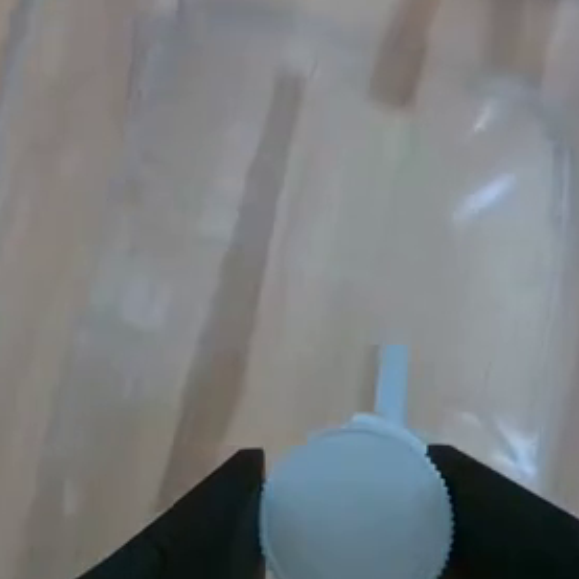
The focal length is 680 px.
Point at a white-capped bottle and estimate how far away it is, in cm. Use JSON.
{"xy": [356, 521], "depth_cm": 8.5}
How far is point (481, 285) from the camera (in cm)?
21.9
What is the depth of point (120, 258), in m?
0.20
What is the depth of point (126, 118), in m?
0.20
